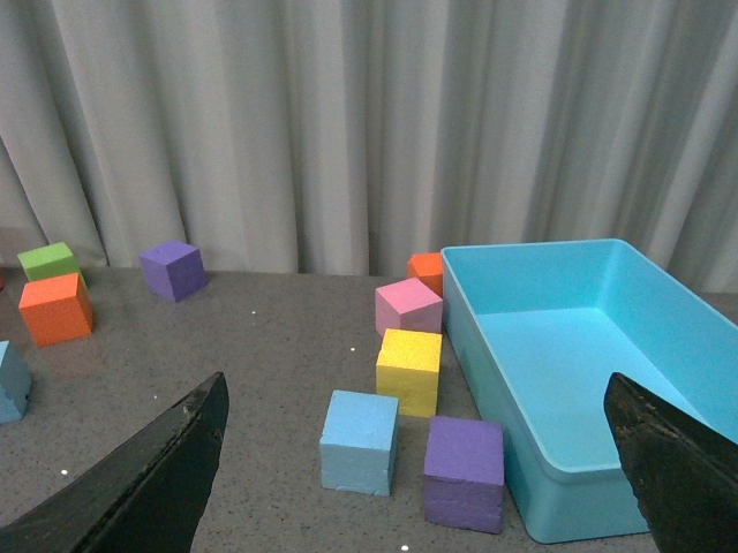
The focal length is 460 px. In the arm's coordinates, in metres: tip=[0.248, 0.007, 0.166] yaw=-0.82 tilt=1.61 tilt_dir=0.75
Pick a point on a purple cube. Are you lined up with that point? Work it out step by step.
Purple cube: at (465, 466)
Spot straight below the gripper: below the image
Offset right in the image ≈ 0.058 m
Offset up in the image ≈ 0.162 m
Image right, in the arm's axes = (cos(yaw), sin(yaw)) = (cos(-0.82), sin(-0.82)) = (0.682, -0.731)
Image up, in the arm's axes = (-sin(yaw), cos(yaw)) = (0.731, 0.682)
Move = offset right × image right + offset up × image up = 0.058 × (0.682, -0.731) + 0.162 × (0.731, 0.682) = (0.158, 0.068) m
Goal = tip + move = (0.248, 0.007) + (0.158, 0.068) = (0.406, 0.075) m
Length of the move = √(0.158² + 0.068²) = 0.172 m
Lined up (within 0.02 m)? 0.172 ≥ 0.02, so no
